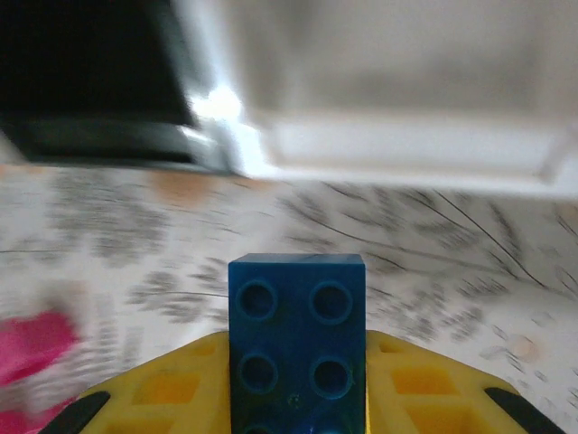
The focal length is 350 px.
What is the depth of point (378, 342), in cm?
8.3
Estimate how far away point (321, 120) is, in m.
0.161
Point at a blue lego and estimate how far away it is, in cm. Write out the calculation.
Pixel: (295, 305)
Endpoints: (229, 344), (365, 344)
Span in pixels = 365 - 229 = 136 px
Actual span ≈ 3.1 cm
Distance = focal length · actual span / span in pixels = 350 · 3.1 / 136 = 8.0 cm
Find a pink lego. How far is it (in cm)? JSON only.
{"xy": [32, 343], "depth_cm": 17.5}
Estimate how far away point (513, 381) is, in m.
0.136
